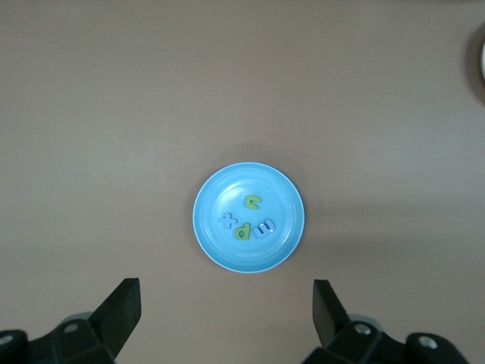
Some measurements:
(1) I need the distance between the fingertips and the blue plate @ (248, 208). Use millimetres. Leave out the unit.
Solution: 383
